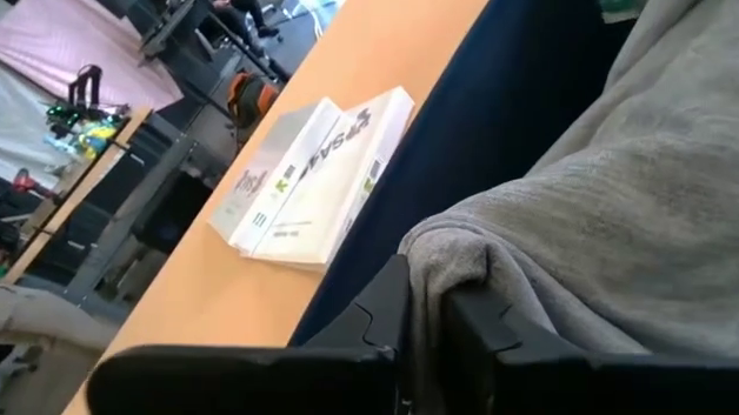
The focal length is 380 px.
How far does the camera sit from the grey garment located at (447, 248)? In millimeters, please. Around 88 millimeters.
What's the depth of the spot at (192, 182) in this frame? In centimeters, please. Estimated at 243.6 centimeters.
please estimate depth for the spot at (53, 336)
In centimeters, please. It's 209.9 centimeters away.
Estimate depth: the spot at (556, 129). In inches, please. It's roughly 9.7 inches from the lens.
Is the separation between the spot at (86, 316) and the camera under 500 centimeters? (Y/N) Y
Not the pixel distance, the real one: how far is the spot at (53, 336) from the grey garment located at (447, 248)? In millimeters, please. 2768 millimeters or so.
